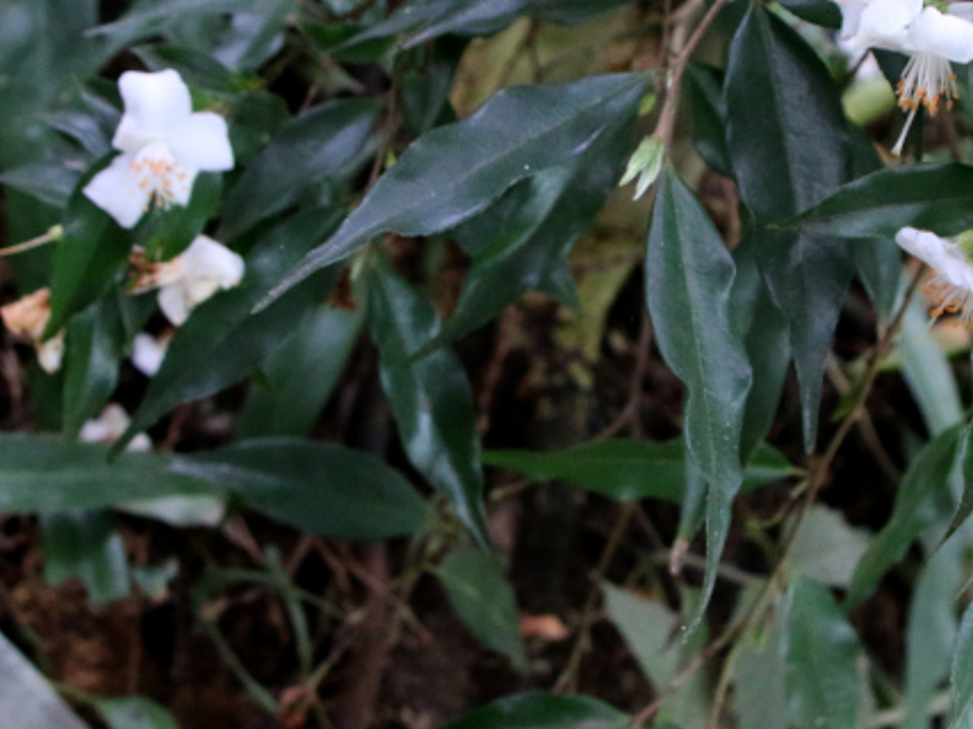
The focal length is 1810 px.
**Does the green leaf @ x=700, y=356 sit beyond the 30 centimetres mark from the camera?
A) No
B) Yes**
B)

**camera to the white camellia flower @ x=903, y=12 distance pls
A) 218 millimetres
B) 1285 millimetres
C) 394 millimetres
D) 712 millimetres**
C)

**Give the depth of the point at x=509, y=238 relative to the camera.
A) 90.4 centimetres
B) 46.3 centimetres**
B)

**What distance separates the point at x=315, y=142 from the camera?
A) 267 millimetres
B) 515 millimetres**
B)

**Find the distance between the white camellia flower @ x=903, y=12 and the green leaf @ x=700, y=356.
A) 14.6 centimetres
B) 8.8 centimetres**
B)

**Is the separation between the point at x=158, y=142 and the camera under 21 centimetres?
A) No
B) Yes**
A)

